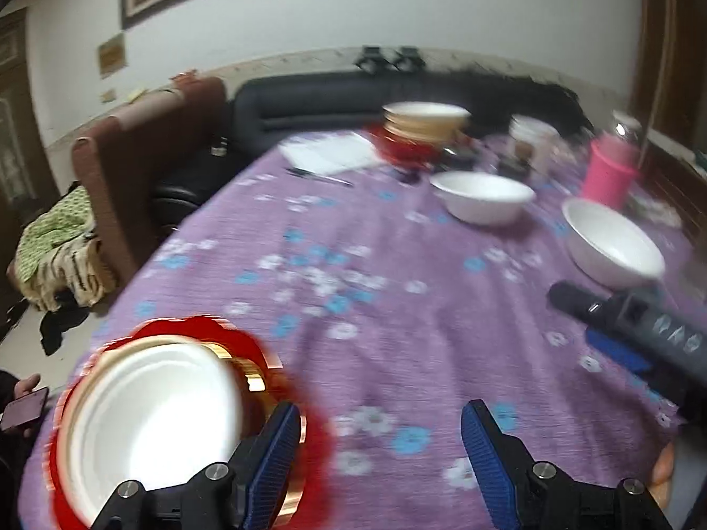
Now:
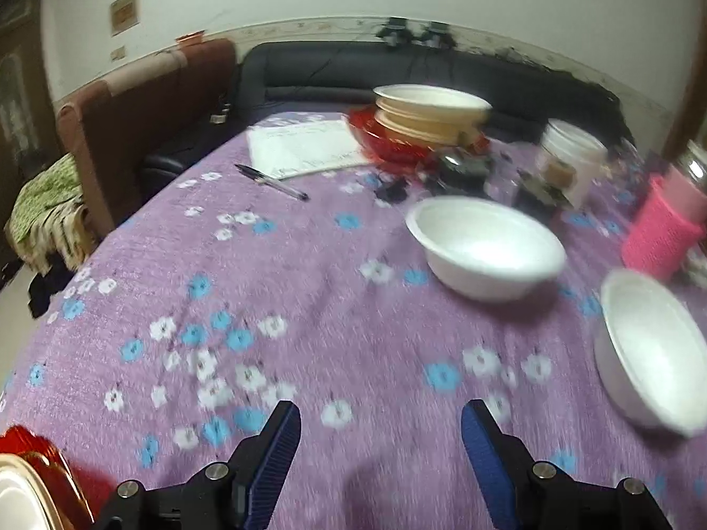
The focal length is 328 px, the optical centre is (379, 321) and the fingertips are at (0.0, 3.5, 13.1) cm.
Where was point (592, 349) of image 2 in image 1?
[566, 249]
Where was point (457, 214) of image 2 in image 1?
[460, 181]
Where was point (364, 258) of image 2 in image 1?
[406, 211]
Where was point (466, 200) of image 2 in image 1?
[465, 172]
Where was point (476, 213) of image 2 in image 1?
[473, 180]
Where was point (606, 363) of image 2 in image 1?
[578, 250]
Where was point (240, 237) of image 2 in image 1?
[312, 209]
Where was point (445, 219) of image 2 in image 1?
[453, 184]
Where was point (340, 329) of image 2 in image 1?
[405, 247]
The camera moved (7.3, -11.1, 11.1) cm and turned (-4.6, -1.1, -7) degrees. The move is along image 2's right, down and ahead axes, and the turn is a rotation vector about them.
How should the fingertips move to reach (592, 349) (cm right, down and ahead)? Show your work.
Same point in image 1: (566, 249)
Lens distortion: too large to triangulate
Estimated depth ~ 23.4 cm
Right of the camera ~ 18.0 cm
Down from the camera ~ 2.4 cm
Offset = (right, down, depth) - fingertips = (18.0, 2.4, 23.4) - (0.0, 3.5, 13.1) = (18.0, -1.1, 10.3) cm
If I closed now, would that point be between the fingertips? no
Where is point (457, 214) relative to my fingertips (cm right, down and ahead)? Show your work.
Same point in image 1: (460, 181)
Lens distortion: too large to triangulate
Estimated depth ~ 28.5 cm
Right of the camera ~ 7.2 cm
Down from the camera ~ -9.8 cm
Offset = (right, down, depth) - fingertips = (7.2, -9.8, 28.5) - (0.0, 3.5, 13.1) = (7.2, -13.3, 15.4) cm
If I closed now, would that point be between the fingertips? no
